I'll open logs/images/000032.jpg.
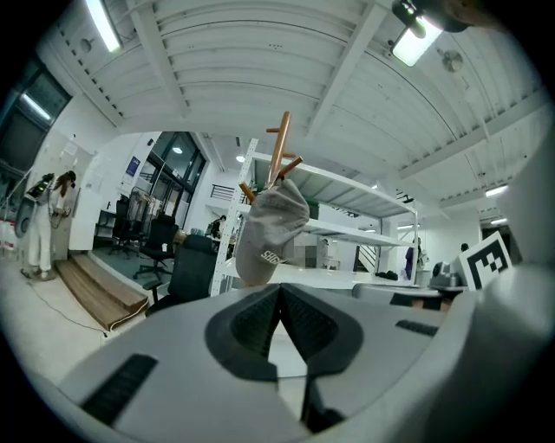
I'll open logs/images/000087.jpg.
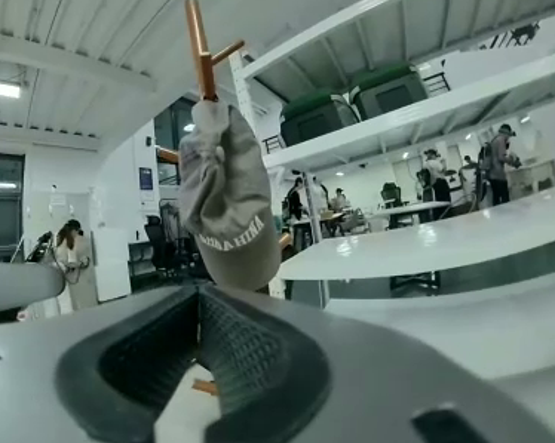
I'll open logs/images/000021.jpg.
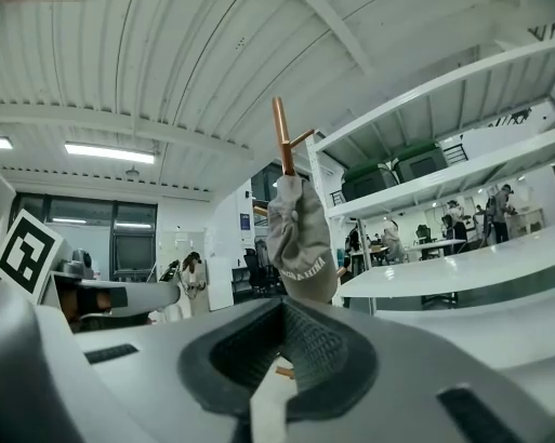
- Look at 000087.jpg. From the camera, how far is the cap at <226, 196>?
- 25 centimeters
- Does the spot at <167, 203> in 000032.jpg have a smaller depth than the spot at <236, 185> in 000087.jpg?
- no
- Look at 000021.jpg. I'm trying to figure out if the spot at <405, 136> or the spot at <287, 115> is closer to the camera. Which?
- the spot at <405, 136>
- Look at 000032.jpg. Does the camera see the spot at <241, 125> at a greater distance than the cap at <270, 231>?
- yes
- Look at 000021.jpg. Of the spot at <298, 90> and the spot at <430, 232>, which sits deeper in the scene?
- the spot at <430, 232>
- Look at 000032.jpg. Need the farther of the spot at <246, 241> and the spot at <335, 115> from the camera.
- the spot at <335, 115>
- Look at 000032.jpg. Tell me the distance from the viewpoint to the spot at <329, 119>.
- 138 centimeters
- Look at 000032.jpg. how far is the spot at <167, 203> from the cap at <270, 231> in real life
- 533 centimeters
